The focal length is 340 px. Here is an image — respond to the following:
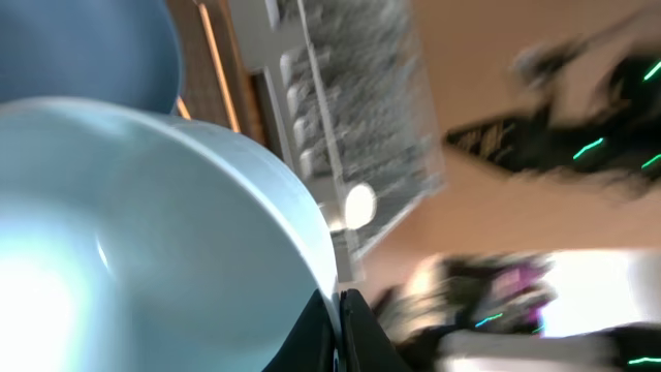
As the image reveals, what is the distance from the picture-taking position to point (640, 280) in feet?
7.81

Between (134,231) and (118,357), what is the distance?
0.05 m

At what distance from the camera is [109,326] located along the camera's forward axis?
0.441 feet

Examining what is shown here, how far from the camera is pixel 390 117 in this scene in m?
0.75

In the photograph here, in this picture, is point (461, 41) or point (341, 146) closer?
point (341, 146)

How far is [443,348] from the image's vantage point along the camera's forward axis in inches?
19.37

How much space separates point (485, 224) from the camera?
960mm

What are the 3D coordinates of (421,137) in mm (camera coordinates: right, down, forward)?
(220, -121, 832)

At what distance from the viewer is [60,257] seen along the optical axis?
0.413ft

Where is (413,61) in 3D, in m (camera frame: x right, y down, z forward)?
(0.206, -0.321, 0.858)

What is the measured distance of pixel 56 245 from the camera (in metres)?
0.12

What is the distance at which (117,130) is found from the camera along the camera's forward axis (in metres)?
0.11

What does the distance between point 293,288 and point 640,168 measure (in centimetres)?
37.2

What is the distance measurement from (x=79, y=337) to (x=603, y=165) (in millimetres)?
426

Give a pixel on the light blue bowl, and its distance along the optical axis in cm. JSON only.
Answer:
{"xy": [135, 238], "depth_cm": 14.2}

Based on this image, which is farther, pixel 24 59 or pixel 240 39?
pixel 240 39

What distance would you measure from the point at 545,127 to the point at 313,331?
1.114 feet

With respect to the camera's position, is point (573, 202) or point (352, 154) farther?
point (573, 202)
